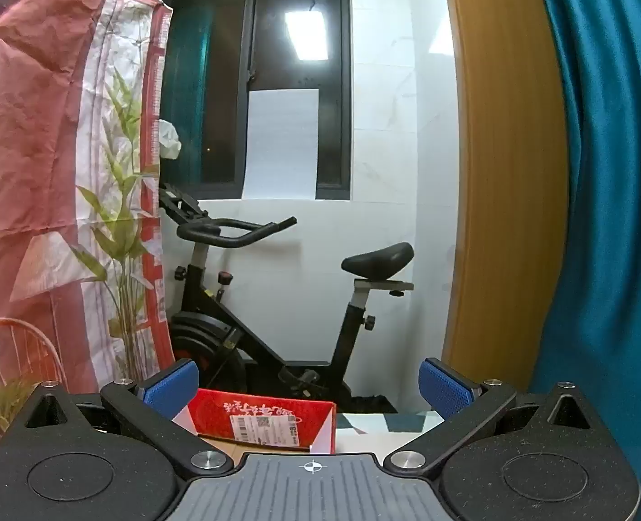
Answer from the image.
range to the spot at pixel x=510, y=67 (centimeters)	66.5
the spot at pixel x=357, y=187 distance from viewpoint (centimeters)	134.1
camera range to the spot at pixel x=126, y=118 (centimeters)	76.8
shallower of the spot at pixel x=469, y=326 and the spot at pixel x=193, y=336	spot at pixel x=469, y=326
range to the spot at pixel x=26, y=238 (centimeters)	46.6
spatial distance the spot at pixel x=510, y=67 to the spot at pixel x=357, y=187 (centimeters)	78.5
